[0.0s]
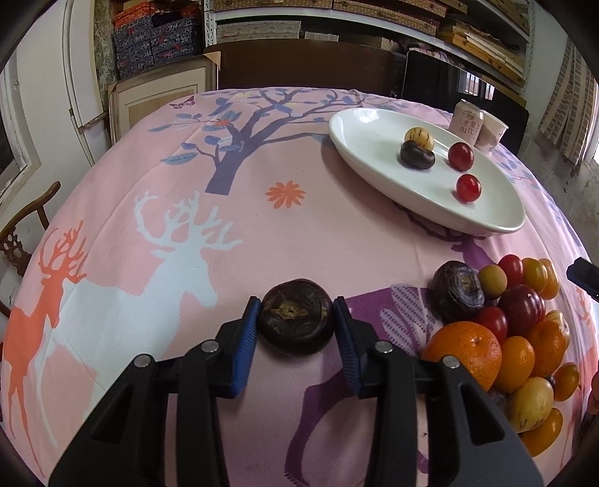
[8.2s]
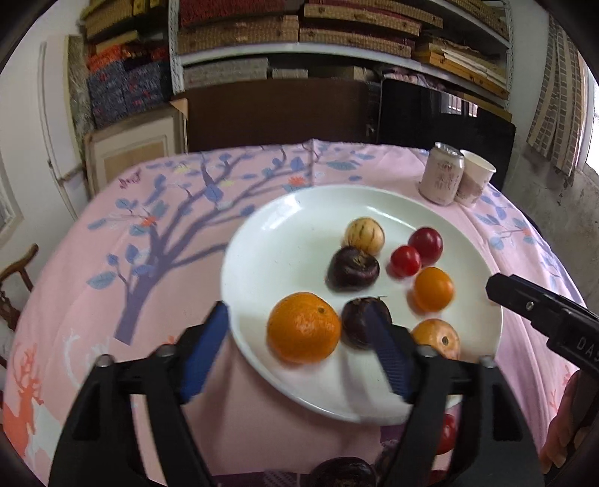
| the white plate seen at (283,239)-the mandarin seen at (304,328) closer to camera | the mandarin |
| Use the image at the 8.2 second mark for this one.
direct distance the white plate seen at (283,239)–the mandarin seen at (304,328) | 11.6 cm |
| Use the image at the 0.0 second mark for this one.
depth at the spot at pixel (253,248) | 15.5 cm |
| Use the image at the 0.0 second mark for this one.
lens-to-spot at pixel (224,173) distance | 21.0 cm |
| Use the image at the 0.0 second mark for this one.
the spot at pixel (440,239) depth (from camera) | 16.8 cm |
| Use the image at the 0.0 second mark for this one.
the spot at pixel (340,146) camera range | 18.4 cm |
